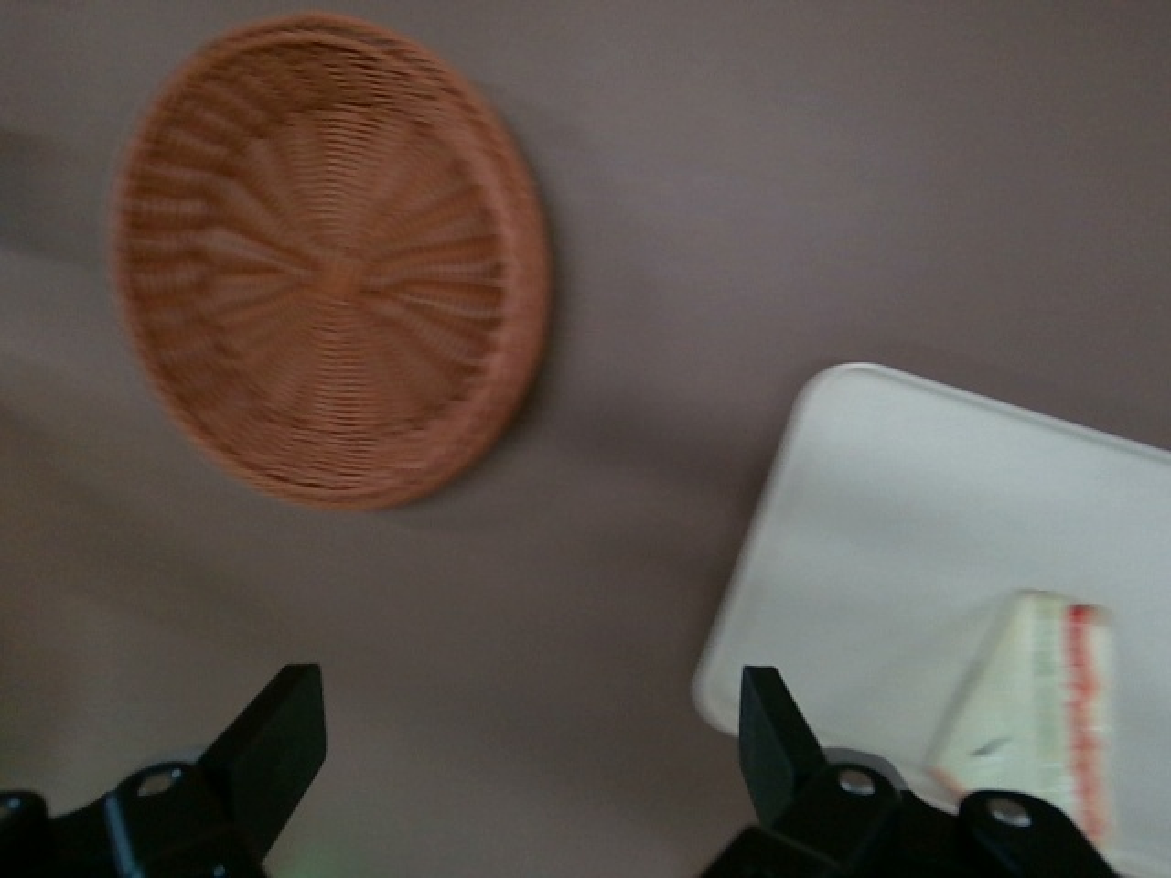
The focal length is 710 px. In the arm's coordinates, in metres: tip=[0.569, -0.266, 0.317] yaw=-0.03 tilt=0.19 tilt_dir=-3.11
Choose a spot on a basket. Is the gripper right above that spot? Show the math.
Basket: at (332, 255)
Going straight down, the gripper lands at: (660, 446)
Gap right in the picture ≈ -0.220 m
Gap up in the picture ≈ 0.125 m
Picture right, in the arm's axes = (cos(yaw), sin(yaw)) = (cos(-0.03), sin(-0.03)) = (1.000, -0.030)
Picture up, in the arm's axes = (-sin(yaw), cos(yaw)) = (0.030, 1.000)
Move = gap right · picture right + gap up · picture up = -0.220 · (1.000, -0.030) + 0.125 · (0.030, 1.000) = (-0.216, 0.132) m
Target = tip + move = (0.569, -0.266) + (-0.216, 0.132) = (0.353, -0.134) m
Length of the move = √((-0.216)² + 0.132²) = 0.253 m
Lined up (within 0.02 m)? 0.253 ≥ 0.02, so no
